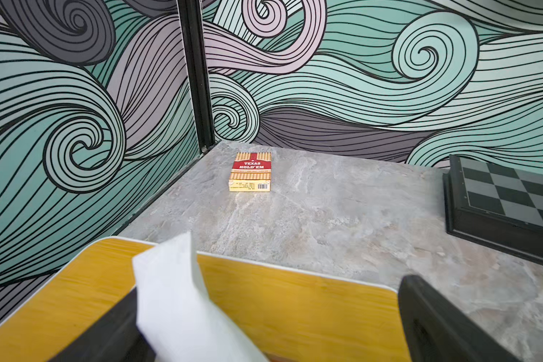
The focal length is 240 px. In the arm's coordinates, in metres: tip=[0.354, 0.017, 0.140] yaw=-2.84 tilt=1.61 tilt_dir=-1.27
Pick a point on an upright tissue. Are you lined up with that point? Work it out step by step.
Upright tissue: at (172, 297)
Spot straight below the gripper: (282, 358)
Offset right in the picture: about -0.031 m
Offset up in the picture: about -0.019 m (measured in the arm's xy plane; from this camera angle, the point appears above the landing spot)
Picture right, in the arm's axes = (cos(yaw), sin(yaw)) = (cos(-2.84), sin(-2.84)) = (-0.955, -0.297)
Picture up, in the arm's axes = (-sin(yaw), cos(yaw)) = (0.297, -0.955)
Move = offset right * picture right + offset up * picture up = -0.031 * (-0.955, -0.297) + (-0.019) * (0.297, -0.955) = (0.024, 0.027) m
Target = tip + move = (0.354, 0.017) + (0.024, 0.027) = (0.378, 0.044) m
Length of the move = sqrt(0.024^2 + 0.027^2) = 0.036 m
Lined up (within 0.02 m)? 0.036 >= 0.02, so no
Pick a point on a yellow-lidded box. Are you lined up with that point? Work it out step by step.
Yellow-lidded box: at (52, 304)
Spot straight below the gripper: (282, 358)
Offset right in the picture: about -0.121 m
Offset up in the picture: about 0.020 m
Picture right, in the arm's axes = (cos(yaw), sin(yaw)) = (cos(-2.84), sin(-2.84)) = (-0.955, -0.297)
Picture up, in the arm's axes = (-sin(yaw), cos(yaw)) = (0.297, -0.955)
Move = offset right * picture right + offset up * picture up = -0.121 * (-0.955, -0.297) + 0.020 * (0.297, -0.955) = (0.121, 0.017) m
Target = tip + move = (0.354, 0.017) + (0.121, 0.017) = (0.475, 0.034) m
Length of the move = sqrt(0.121^2 + 0.017^2) = 0.122 m
Lined up (within 0.02 m)? 0.122 >= 0.02, so no
